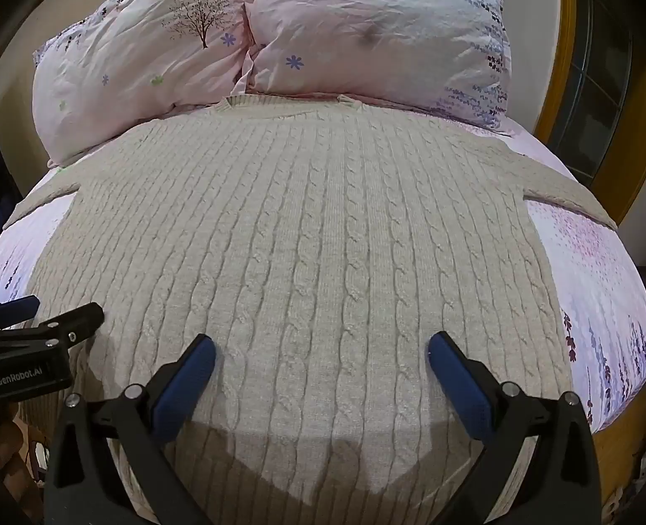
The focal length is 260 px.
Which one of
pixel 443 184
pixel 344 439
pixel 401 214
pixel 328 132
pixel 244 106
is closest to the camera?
pixel 344 439

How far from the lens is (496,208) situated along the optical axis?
18.2 centimetres

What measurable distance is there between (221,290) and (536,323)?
0.192m

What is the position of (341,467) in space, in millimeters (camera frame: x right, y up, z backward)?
(8, -85, -81)

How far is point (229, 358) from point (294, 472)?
0.061m

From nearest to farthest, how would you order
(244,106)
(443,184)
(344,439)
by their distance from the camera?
1. (344,439)
2. (443,184)
3. (244,106)

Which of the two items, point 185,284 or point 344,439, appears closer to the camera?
point 344,439

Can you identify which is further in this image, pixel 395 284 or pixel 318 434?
pixel 395 284

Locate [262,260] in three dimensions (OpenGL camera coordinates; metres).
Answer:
(-0.035, 0.001, -0.145)

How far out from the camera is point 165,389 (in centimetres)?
6.6

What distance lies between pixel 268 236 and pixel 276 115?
22.8 centimetres

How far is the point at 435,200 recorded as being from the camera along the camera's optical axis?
183 millimetres

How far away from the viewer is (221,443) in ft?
0.281

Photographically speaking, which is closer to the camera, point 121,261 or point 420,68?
point 121,261

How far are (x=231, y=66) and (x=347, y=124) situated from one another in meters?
0.257

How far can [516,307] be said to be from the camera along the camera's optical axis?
125 millimetres

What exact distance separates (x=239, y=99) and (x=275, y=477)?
45.4 cm

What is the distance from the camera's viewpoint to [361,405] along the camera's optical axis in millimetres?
98

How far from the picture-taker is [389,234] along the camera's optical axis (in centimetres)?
15.8

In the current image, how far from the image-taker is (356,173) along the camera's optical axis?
0.660 ft

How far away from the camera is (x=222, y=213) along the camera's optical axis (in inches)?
6.80

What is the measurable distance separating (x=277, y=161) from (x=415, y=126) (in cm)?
19.0

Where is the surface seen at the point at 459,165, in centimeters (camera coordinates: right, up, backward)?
(13.9, 9.9, -22.3)
